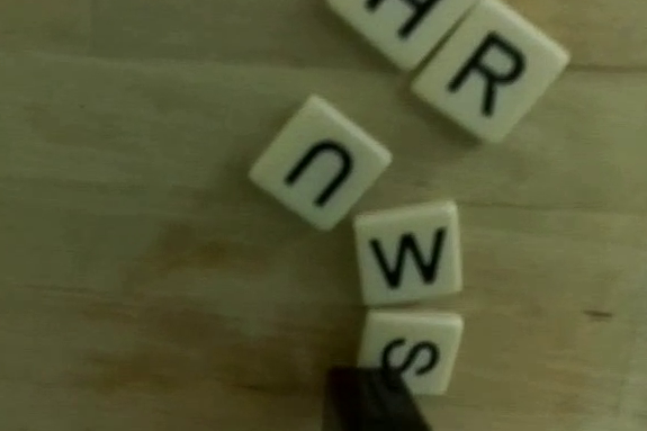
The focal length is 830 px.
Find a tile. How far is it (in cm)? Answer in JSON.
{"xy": [496, 64], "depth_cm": 13.5}
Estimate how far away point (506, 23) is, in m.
0.132
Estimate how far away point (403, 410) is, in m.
0.146
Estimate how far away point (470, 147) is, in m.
0.147
